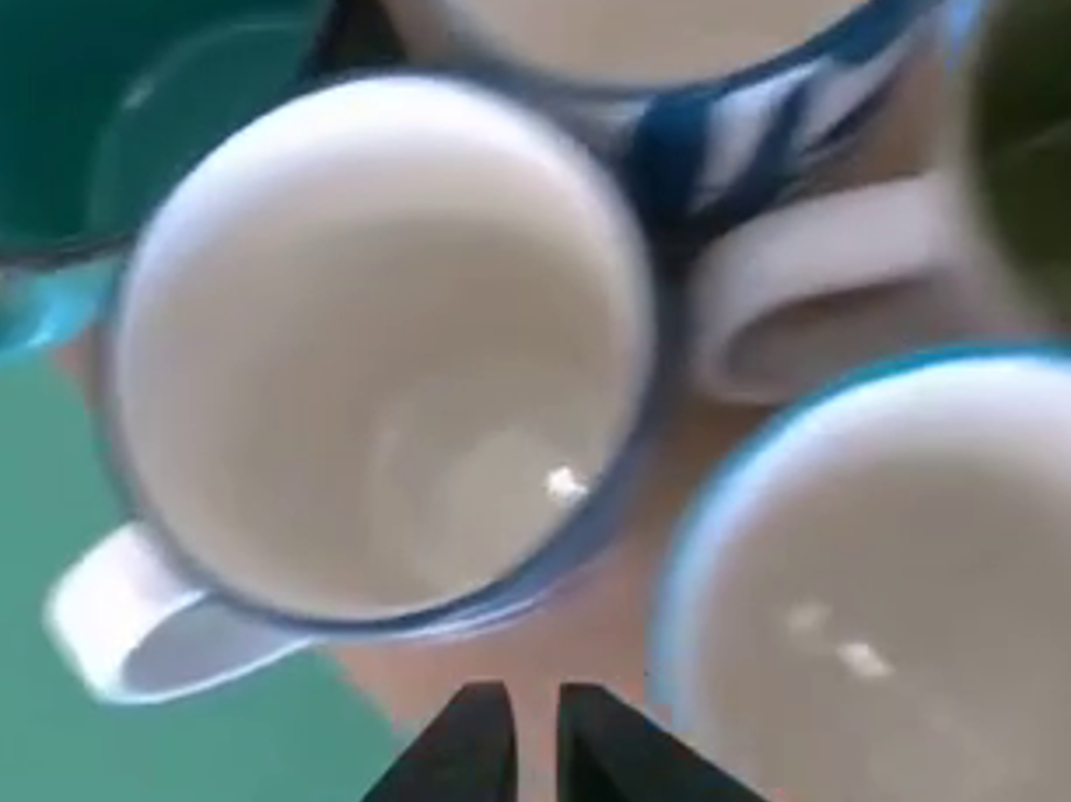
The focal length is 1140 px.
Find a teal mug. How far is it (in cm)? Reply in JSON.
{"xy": [57, 33], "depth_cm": 26.2}
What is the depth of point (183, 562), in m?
0.182
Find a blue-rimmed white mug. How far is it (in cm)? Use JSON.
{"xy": [694, 19], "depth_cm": 17.8}
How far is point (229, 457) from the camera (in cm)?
19.5
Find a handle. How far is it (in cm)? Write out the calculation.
Position in the image: (859, 239)
Edge pixels: (693, 344), (950, 234)
Size in the image = √((950 − 693)² + (344 − 234)²) = 280 px
Real size ≈ 4.5 cm
Distance from the camera = focal length × real size / size in the image = 1140 × 4.5 / 280 = 18.3 cm
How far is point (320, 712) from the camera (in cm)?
42.7
